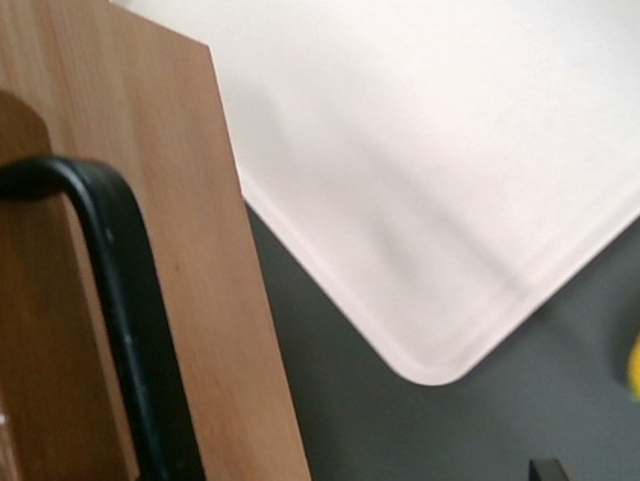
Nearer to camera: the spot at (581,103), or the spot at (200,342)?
the spot at (200,342)
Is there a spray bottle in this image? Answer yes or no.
no
